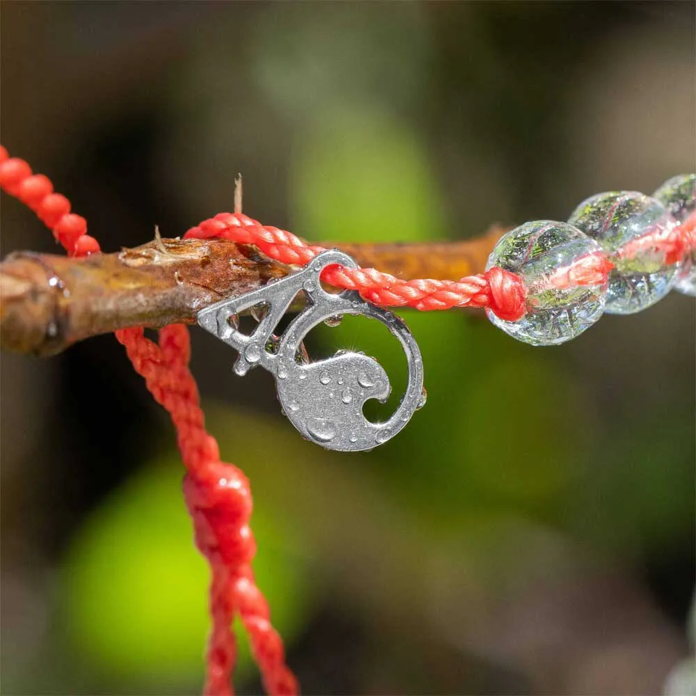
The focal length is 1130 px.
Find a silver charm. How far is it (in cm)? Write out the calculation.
Pixel: (326, 378)
Edges: (247, 294), (399, 428)
Apparent size = √((399 - 247)² + (428 - 294)²) = 203 px
Real size ≈ 1.3 cm
Depth = focal length × real size / apparent size = 1130 × 1.3 / 203 = 7.2 cm
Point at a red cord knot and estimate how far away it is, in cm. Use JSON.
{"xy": [506, 294], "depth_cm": 7.3}
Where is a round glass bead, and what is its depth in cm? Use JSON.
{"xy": [546, 284], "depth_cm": 7.5}
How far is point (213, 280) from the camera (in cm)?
7.0
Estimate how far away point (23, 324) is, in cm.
6.3
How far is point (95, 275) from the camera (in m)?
0.066
